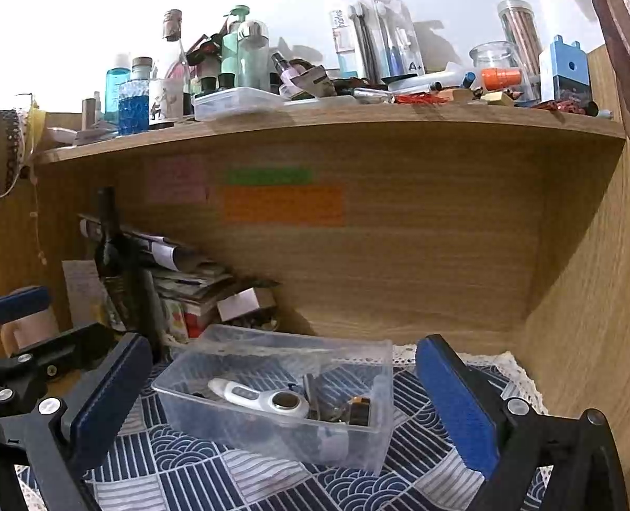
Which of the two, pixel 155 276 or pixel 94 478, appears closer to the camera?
pixel 94 478

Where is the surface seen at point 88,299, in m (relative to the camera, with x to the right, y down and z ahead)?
(-0.399, 0.081, 0.470)

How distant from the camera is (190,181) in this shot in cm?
53.8

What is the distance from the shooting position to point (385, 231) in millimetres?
479

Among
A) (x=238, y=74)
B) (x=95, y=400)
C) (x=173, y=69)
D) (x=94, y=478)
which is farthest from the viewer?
(x=238, y=74)

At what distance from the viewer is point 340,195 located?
0.482 metres

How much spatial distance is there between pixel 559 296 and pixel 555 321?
33 mm

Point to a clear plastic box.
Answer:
(358, 447)

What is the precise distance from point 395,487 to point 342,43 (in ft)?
1.771

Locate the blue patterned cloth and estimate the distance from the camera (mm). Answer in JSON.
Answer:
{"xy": [239, 493], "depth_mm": 251}

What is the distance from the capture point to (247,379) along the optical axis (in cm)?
43.7

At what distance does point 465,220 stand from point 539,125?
0.248m

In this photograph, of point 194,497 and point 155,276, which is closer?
point 194,497

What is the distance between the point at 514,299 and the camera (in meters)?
0.447

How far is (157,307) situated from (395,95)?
45.1 cm

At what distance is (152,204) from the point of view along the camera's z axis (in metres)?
0.573

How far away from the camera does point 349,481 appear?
0.884ft

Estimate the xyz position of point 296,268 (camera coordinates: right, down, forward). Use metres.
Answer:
(-0.030, 0.022, 0.533)

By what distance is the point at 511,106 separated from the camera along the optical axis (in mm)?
205
